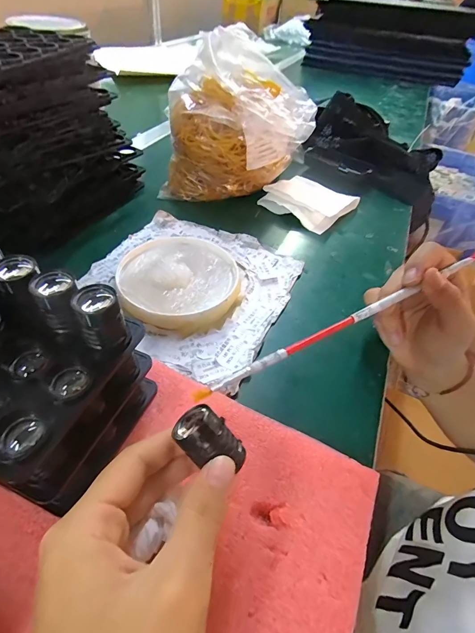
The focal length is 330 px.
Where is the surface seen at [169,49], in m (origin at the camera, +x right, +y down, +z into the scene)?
(-0.233, -0.906, 1.138)

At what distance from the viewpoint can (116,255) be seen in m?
0.366

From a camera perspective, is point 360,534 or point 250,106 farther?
point 250,106

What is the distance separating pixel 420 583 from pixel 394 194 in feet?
1.604

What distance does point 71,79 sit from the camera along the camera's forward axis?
328mm

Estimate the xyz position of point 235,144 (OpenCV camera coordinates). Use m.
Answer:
(-0.003, -0.213, 0.414)

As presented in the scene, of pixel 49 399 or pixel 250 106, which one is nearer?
pixel 49 399

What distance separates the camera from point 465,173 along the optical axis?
58.42 inches

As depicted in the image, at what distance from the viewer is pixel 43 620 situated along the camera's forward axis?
0.350 feet

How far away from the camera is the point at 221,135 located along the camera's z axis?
0.408 meters

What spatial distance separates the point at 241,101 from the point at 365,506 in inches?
16.19

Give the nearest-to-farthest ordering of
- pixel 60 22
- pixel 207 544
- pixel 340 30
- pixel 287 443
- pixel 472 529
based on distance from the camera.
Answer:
pixel 207 544
pixel 287 443
pixel 472 529
pixel 60 22
pixel 340 30

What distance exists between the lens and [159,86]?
2.802ft

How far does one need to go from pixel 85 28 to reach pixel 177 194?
27.2 centimetres

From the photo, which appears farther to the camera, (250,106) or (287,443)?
(250,106)

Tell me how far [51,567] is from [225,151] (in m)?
0.430

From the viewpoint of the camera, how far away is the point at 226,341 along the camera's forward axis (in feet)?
0.965

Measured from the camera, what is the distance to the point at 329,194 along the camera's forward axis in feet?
1.619

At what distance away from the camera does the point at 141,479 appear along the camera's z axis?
14.9 centimetres

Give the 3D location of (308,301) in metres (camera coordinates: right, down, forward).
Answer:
(0.073, -0.016, 0.342)

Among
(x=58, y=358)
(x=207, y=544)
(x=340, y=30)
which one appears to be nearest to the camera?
(x=207, y=544)

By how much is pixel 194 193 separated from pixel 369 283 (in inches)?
10.33

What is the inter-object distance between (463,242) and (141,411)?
1.345 meters
